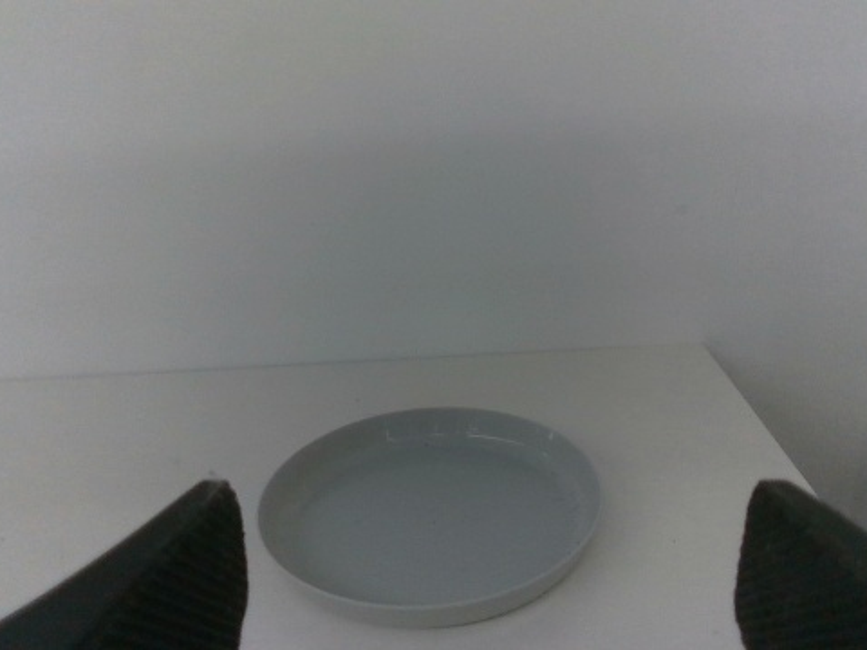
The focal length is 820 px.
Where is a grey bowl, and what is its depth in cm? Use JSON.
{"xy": [434, 515], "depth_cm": 45.5}
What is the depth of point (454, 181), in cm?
61.7
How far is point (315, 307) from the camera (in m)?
0.653
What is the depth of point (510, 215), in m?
0.627
